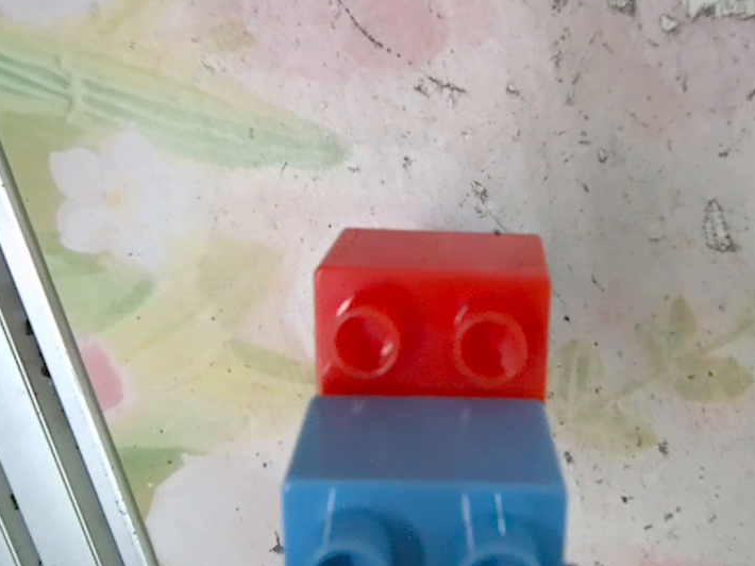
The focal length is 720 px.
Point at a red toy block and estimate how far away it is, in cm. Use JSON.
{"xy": [432, 303], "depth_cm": 9.6}
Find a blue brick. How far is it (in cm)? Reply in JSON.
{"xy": [424, 484], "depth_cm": 7.9}
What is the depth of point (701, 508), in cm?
22.3
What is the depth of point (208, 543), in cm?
24.6
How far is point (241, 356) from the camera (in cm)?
22.8
